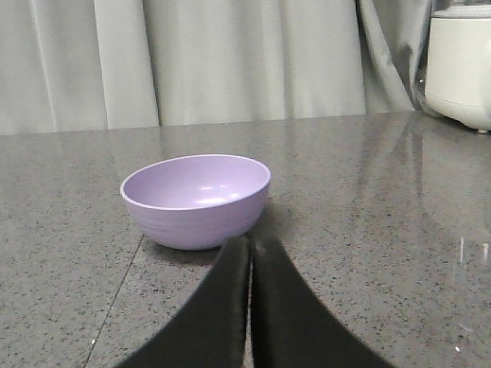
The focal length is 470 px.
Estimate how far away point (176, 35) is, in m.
0.846
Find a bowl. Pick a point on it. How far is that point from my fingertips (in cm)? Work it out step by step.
Where the fingertips would meet: at (252, 270), depth ~ 12.0 cm
Bowl: at (168, 189), depth ~ 47.0 cm
Ahead = object depth - fingertip depth = 47.0 - 12.0 = 35.0 cm
Right of the fingertips ~ -8.3 cm
Down from the fingertips ~ 0.6 cm
Total distance = sqrt(ahead**2 + right**2 + down**2) = sqrt(35.0**2 + (-8.3)**2 + 0.6**2) = 36.0 cm
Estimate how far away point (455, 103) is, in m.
0.710
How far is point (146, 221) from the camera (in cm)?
38.4
